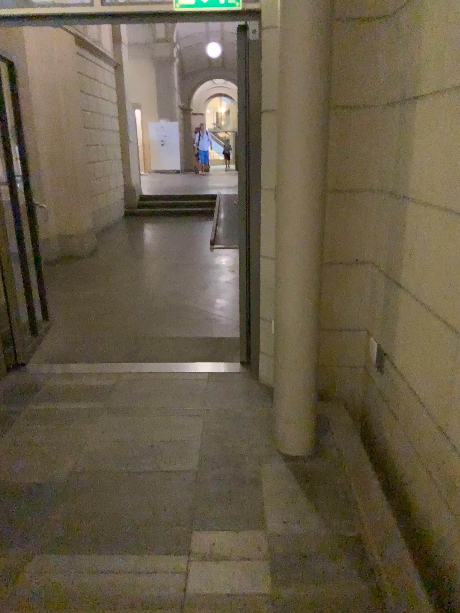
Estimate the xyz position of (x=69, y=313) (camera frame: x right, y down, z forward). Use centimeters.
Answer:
(-143, 13, 456)

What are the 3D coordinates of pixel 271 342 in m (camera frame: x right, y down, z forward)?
(0.25, 0.26, 3.05)

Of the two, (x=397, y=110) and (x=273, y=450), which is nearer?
(x=397, y=110)

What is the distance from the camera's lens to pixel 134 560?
189cm

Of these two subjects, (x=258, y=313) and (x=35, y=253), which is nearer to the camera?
(x=258, y=313)

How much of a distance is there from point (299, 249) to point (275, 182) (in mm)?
653

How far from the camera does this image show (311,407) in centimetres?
268

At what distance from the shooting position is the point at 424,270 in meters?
2.03

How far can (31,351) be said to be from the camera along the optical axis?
363 centimetres

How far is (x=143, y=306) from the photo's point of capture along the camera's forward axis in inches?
187

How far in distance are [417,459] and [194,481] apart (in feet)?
3.21

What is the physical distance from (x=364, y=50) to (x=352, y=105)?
25 cm

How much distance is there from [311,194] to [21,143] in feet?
8.15

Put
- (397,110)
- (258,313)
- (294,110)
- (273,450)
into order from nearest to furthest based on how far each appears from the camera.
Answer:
1. (294,110)
2. (397,110)
3. (273,450)
4. (258,313)

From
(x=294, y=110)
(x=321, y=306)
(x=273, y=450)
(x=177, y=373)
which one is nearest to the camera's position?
(x=294, y=110)

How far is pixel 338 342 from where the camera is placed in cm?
301

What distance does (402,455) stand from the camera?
227 centimetres

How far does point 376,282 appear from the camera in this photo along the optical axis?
2656 mm

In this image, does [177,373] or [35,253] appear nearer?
[177,373]

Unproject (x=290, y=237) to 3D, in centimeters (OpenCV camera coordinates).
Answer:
(27, -27, 222)

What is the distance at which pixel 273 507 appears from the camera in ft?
7.08

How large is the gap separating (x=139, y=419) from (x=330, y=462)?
3.59 ft

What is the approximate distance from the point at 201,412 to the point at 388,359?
110cm
